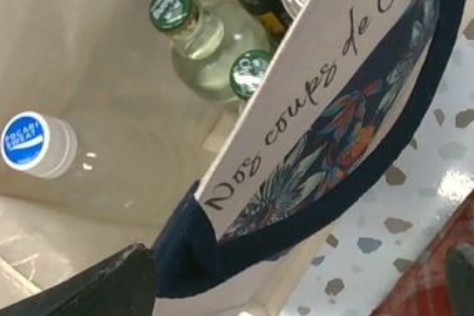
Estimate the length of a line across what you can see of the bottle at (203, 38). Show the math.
True size ≈ 5.5 cm
Edges: (181, 80), (223, 2)
Size in the image = sqrt((223 - 181)^2 + (80 - 2)^2) = 89 px
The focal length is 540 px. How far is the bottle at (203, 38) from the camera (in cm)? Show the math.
Distance = focal length * true size / size in the image = 540 * 5.5 / 89 = 33.4 cm
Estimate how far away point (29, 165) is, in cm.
26.0
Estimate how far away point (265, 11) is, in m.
0.351
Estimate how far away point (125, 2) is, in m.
0.333
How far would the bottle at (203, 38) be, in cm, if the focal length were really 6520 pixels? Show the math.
Distance = focal length * true size / size in the image = 6520 * 5.5 / 89 = 402.9 cm
